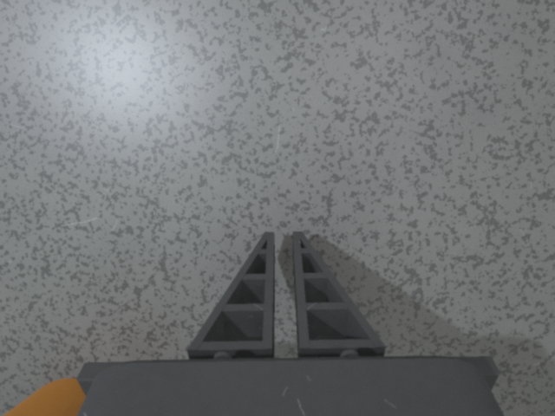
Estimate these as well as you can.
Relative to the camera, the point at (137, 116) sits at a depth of 16.1 cm.
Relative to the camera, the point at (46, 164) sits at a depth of 16.7 cm.
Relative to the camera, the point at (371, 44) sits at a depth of 15.0 cm.
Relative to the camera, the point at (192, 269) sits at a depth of 17.2 cm.
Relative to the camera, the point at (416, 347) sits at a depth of 17.3 cm.
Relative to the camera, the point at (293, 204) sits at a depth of 16.4 cm.
